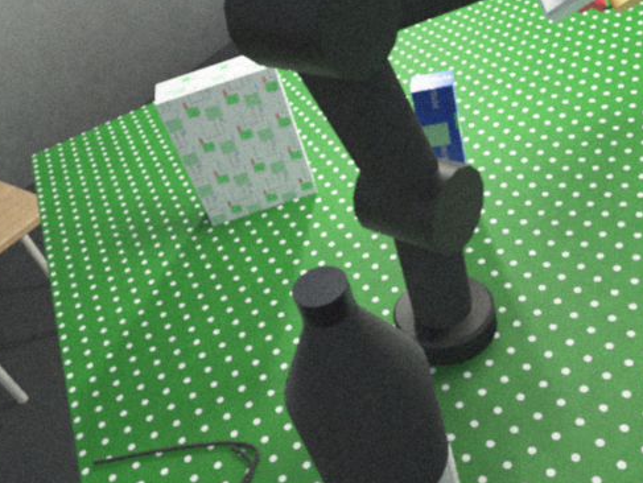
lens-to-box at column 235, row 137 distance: 35.6 inches
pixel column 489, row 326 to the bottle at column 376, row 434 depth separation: 12.0 inches
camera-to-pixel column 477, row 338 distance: 25.9 inches
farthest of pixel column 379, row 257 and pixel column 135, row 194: Pixel column 135, row 194
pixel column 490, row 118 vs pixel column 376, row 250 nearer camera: Pixel column 376, row 250
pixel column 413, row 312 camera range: 26.9 inches
